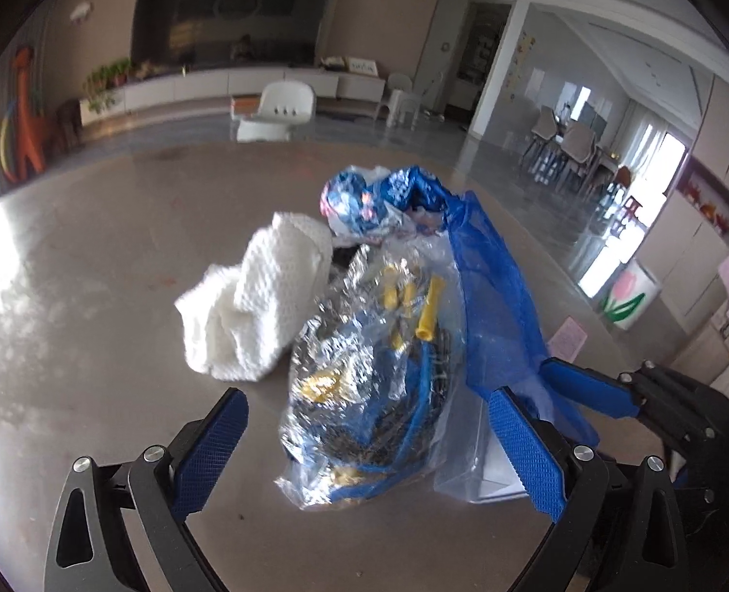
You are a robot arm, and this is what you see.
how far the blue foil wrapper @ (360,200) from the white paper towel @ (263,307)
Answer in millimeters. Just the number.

124

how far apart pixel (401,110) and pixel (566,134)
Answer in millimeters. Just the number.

2130

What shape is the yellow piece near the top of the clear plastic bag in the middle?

It is a narrow tube, like a handle.

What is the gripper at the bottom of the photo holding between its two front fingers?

Nothing; it's open

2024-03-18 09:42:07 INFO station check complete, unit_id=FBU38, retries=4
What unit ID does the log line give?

FBU38

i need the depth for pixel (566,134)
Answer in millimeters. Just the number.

2624

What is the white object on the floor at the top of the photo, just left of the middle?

A small white chair

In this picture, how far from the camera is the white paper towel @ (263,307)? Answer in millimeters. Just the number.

138

